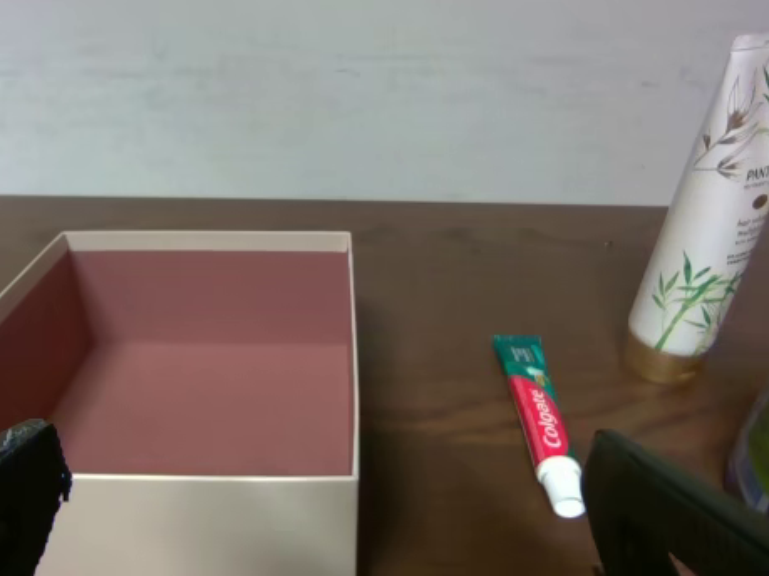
Input: Tell me whether the jaws would still fall short of the white leaf-printed tube at (749,133) once pushed 400 mm along their axis.
Output: nope
Input: Identify whether the end effector should move up or down in the wrist image to point at the white leaf-printed tube at (749,133).
Output: up
Input: How big is the gap between the gripper tips and the toothpaste tube at (518,349)? (Unit: mm)
Output: ~310 mm
Input: Would the gripper still be short of the box at (161,339) after advancing 200 mm in the direction it points?
Output: yep
